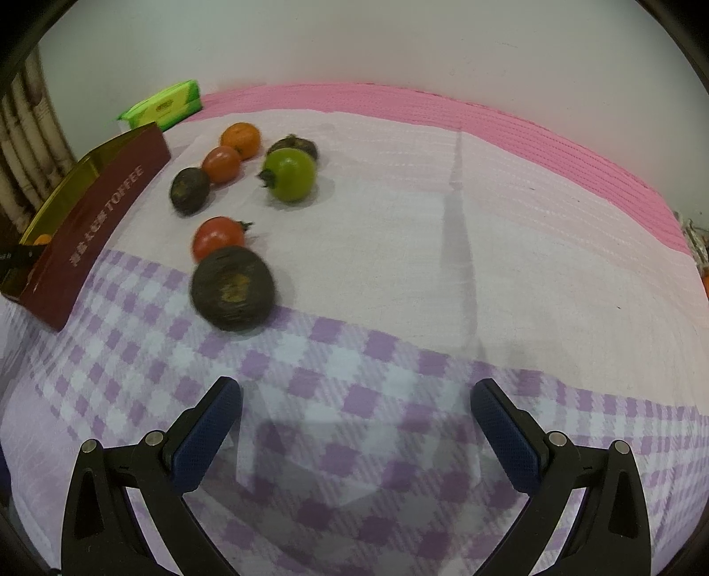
Input: How far is pixel 389,286 from where the picture was taken?
Output: About 0.139 meters.
Input: Depth-wise, which is further back, the dark wrinkled fruit at 234,288 or the lilac-checked tablecloth at 399,275?
Output: The lilac-checked tablecloth.
Input: Any idea how far the dark wrinkled fruit at 234,288 is from pixel 361,388?
Output: About 0.070 meters.
Input: What is the depth value of pixel 317,402?
Output: About 0.110 meters.
Input: Check which of pixel 361,388 and pixel 378,142 is farther from the camera.
Output: Pixel 378,142.
Input: Pixel 296,473 closer than pixel 344,358? Answer yes or no.
Output: Yes.
Input: How far is pixel 578,402 from me, looking through this camera?
Output: About 0.104 meters.
